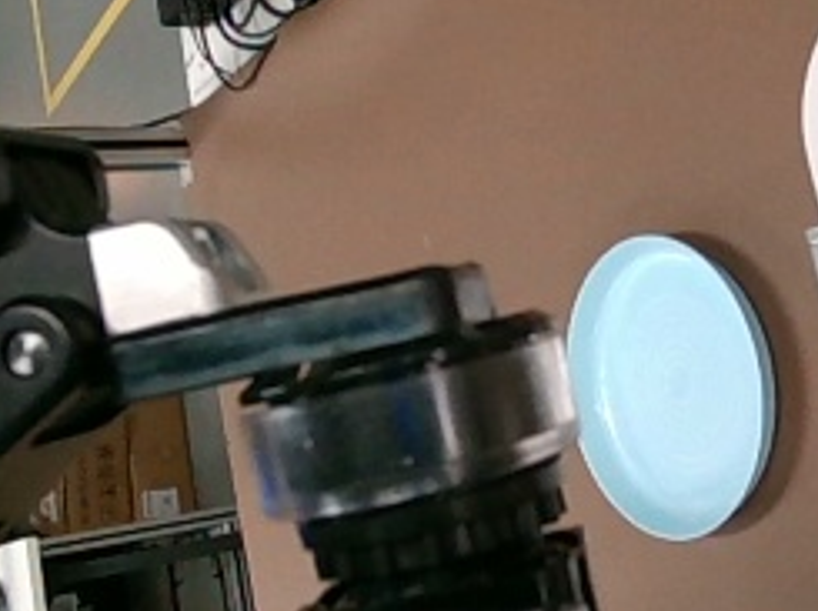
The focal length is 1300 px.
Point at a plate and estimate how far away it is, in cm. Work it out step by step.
Location: (669, 355)
Edge pixels: (652, 235), (695, 536)
Size in pixels = √((695 − 652)² + (536 − 235)²) = 304 px
Real size ≈ 18.1 cm
Distance = focal length × real size / size in pixels = 1300 × 18.1 / 304 = 77.4 cm
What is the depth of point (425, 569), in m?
0.127
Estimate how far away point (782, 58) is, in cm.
71.2
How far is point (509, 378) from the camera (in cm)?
12.9
